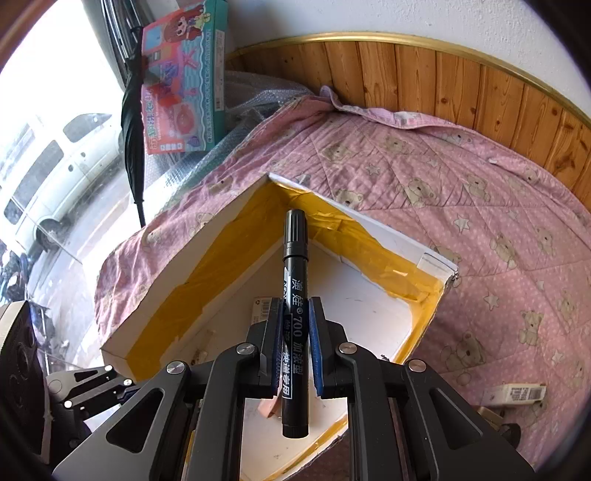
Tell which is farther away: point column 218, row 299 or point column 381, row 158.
Point column 381, row 158.
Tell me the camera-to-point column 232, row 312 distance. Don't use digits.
Twelve inches.
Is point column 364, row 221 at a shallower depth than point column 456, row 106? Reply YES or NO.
YES.
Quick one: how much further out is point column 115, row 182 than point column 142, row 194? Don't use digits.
Eighty-five inches.
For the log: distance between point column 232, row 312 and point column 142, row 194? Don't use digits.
Seventeen inches.
